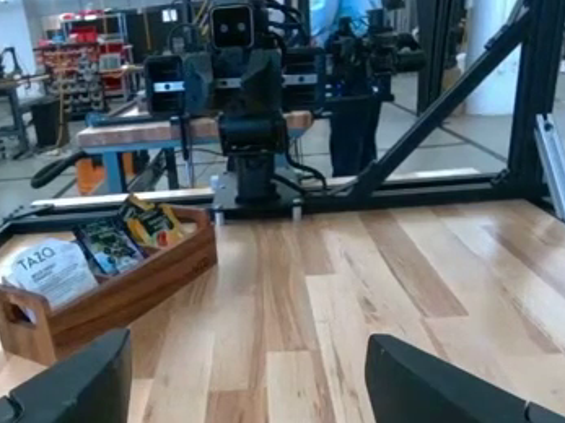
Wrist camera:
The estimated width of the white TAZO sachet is 2.4 inches.
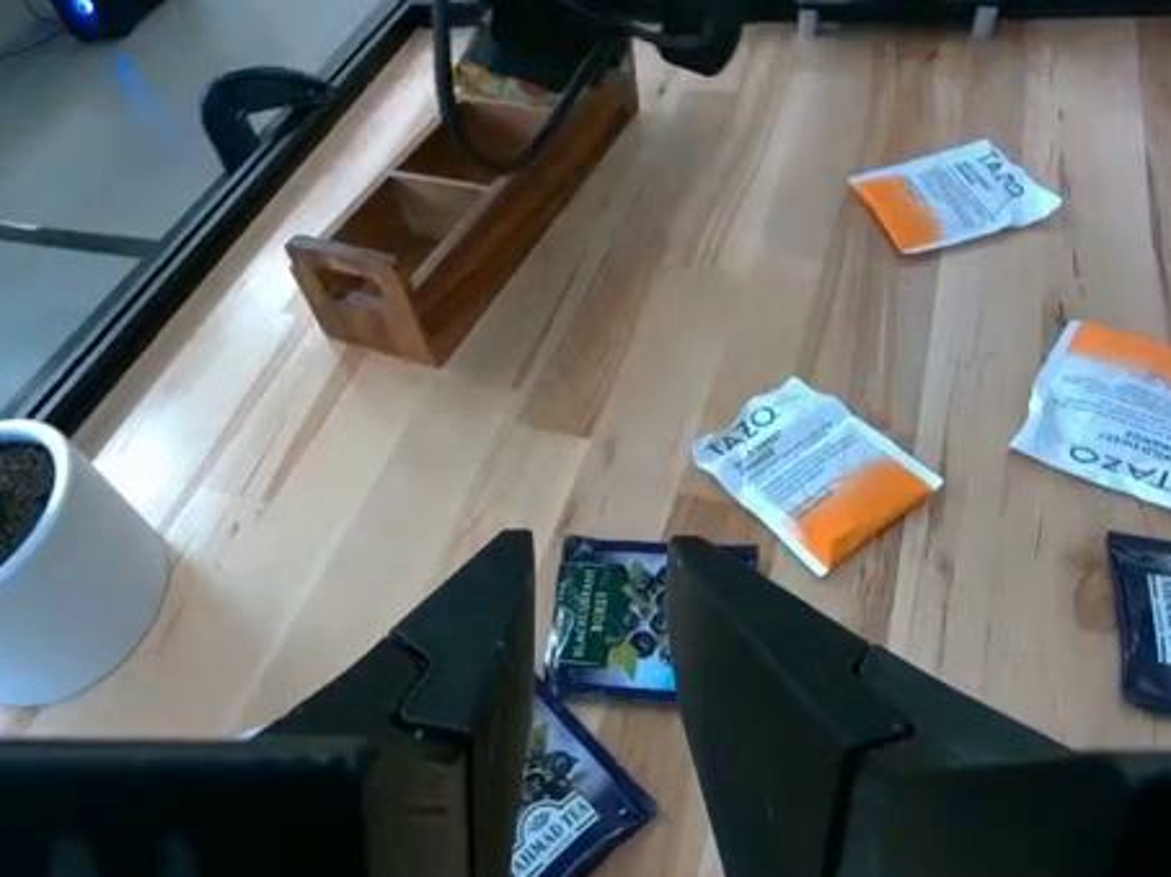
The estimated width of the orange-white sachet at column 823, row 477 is 3.1 inches.
